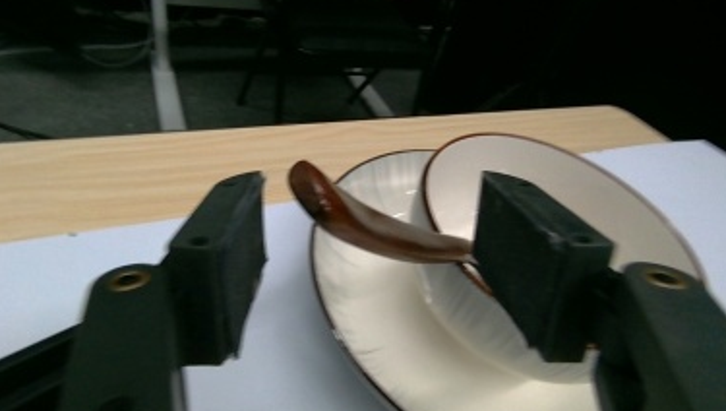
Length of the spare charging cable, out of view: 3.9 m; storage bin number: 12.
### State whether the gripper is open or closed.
It is open.

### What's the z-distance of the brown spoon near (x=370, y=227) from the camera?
3.3 inches

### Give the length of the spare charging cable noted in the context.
3.9 m

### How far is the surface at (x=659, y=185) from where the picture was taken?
14.7 inches

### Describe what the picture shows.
A black two-fingered gripper reaches toward a glossy brown utensil beside pale, dark-rimmed dishes on a table partly covered with white material.

